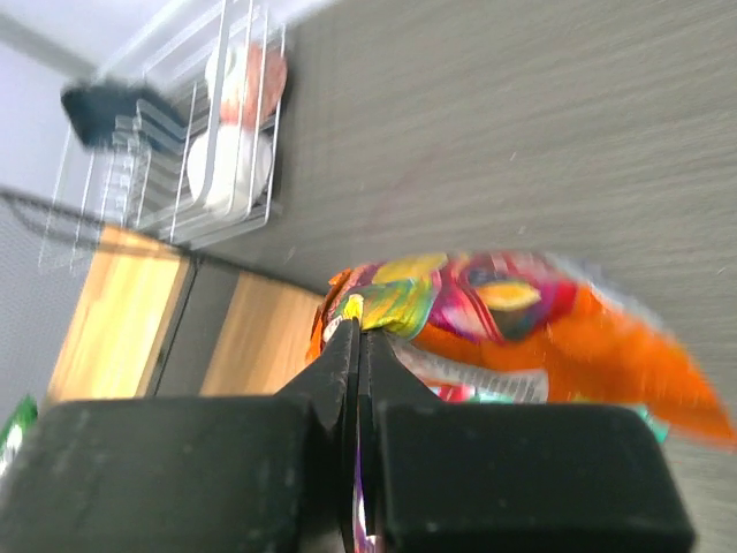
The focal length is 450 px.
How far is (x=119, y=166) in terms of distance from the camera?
2.493 ft

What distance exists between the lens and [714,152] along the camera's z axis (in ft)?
0.906

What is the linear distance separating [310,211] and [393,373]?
1.338 ft

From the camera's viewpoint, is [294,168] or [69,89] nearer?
[294,168]

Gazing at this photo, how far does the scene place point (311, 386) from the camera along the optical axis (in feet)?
0.286

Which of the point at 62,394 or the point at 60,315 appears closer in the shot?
the point at 62,394

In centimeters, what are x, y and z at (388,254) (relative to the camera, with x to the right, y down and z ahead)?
(1.7, -2.0, 40.9)

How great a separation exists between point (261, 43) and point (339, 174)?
0.223 metres

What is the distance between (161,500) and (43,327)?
0.844 metres

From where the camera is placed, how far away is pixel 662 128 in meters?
0.296

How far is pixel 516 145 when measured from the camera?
35.8 cm

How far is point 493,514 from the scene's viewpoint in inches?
1.14

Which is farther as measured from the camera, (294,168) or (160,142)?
(160,142)

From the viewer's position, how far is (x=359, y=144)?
46.4 cm

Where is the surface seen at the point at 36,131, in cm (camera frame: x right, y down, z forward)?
(-53.6, -23.1, 71.5)

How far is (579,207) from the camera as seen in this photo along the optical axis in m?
0.317

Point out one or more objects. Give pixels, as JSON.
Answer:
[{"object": "white wire dish rack", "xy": [173, 173]}, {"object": "orange-red candy bag", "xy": [541, 317]}]

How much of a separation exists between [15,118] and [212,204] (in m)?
0.495
